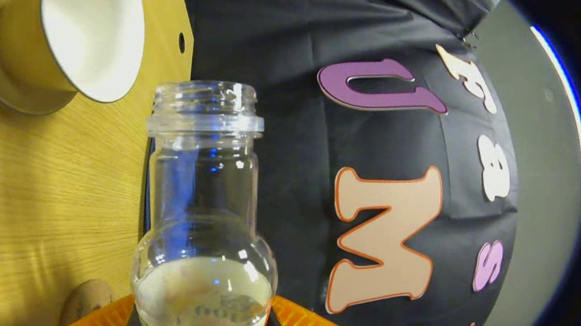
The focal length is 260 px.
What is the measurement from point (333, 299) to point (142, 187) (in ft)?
1.543

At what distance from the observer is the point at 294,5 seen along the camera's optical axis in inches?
26.74

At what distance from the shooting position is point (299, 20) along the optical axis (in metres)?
0.667

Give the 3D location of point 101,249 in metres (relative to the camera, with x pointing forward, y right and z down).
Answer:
(0.166, -0.164, 0.089)

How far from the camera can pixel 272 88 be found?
0.597 metres

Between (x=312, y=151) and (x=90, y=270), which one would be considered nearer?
(x=90, y=270)

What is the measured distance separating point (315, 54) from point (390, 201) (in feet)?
1.518

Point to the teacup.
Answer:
[73,28]

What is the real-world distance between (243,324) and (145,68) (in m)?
0.361

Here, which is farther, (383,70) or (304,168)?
(383,70)

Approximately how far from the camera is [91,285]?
0.417 feet

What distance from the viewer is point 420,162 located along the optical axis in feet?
1.991

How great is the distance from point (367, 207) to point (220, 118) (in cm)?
51.8

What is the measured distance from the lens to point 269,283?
0.310 ft

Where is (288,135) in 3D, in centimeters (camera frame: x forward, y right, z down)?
(56.9, -0.3, -7.0)

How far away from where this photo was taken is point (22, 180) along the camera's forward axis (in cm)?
8.3

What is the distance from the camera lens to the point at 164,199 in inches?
3.17

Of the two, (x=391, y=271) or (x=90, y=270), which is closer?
(x=90, y=270)
